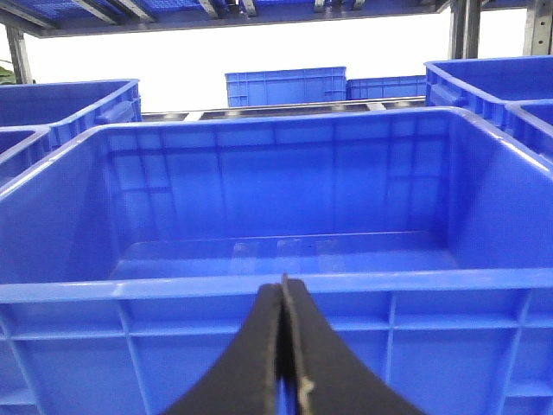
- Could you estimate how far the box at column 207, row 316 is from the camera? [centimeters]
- 22.0 cm
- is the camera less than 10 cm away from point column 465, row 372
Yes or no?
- no
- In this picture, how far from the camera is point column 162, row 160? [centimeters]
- 51.4 cm
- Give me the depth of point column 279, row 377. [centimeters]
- 8.6 cm
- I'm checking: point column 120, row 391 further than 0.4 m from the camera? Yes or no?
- no
